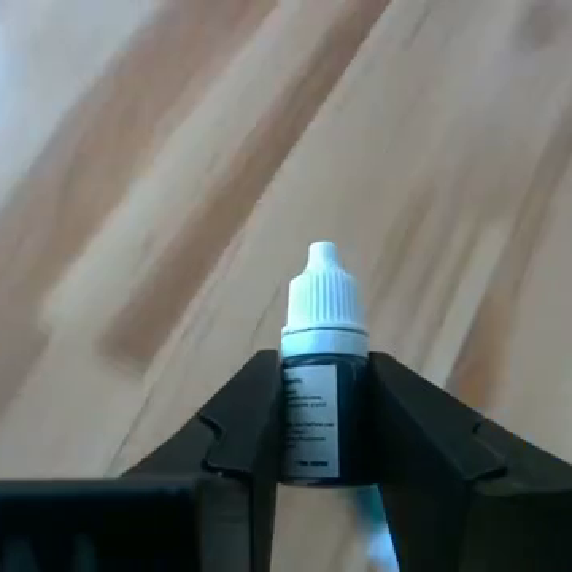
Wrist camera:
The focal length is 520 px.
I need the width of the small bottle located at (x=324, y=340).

~0.7 in

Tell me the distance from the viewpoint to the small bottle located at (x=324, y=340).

~3.9 in

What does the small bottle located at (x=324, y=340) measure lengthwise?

~2.0 in

